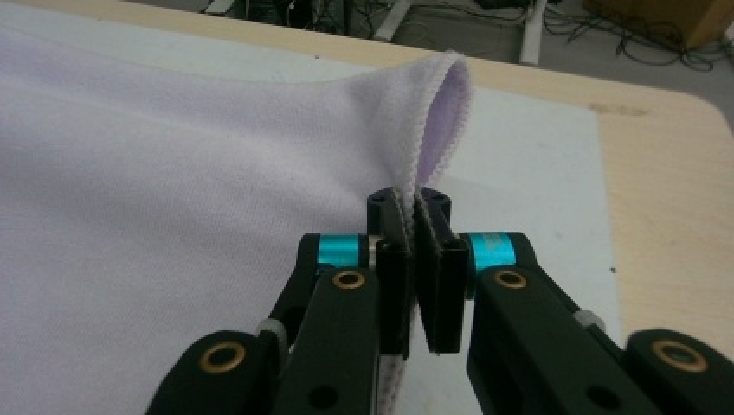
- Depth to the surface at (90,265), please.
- 15.9 cm
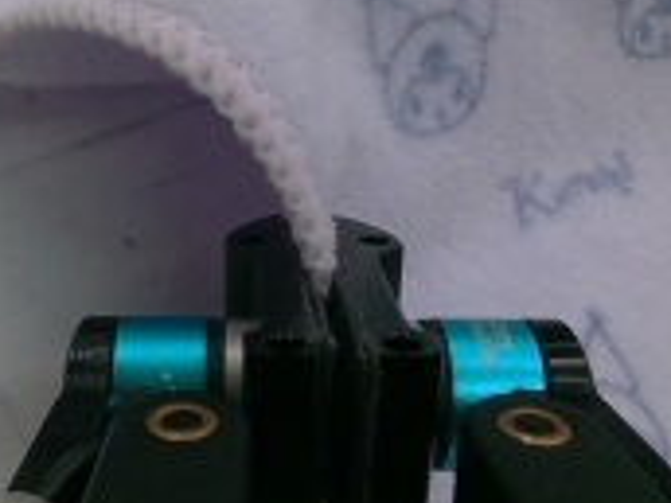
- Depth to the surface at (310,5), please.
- 11.1 cm
